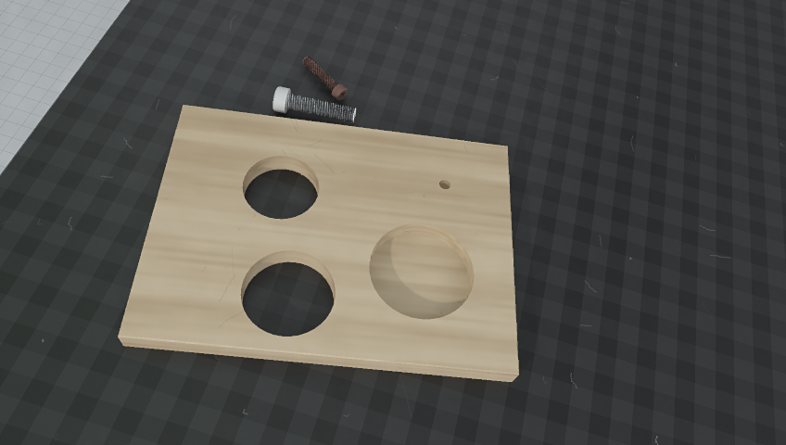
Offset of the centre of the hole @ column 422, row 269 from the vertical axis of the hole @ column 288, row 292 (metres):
0.06
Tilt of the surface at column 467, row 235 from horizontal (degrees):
0
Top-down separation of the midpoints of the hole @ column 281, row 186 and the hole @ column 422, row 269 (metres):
0.07
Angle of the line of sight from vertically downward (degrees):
31
